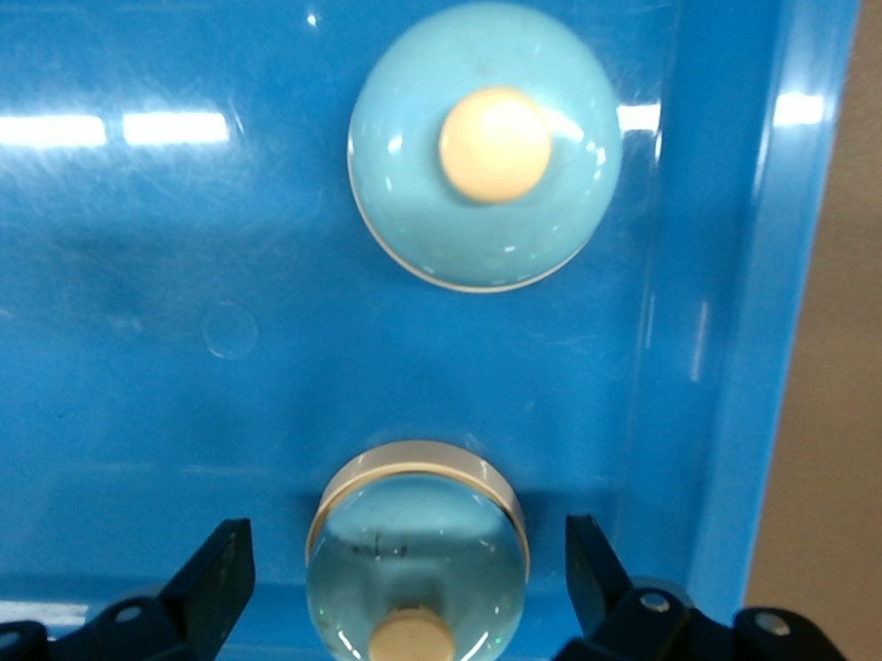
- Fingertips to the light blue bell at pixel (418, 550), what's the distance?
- about 3.7 centimetres
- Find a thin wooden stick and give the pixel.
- I can't see the thin wooden stick here.
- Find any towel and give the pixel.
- The camera can't see the towel from here.
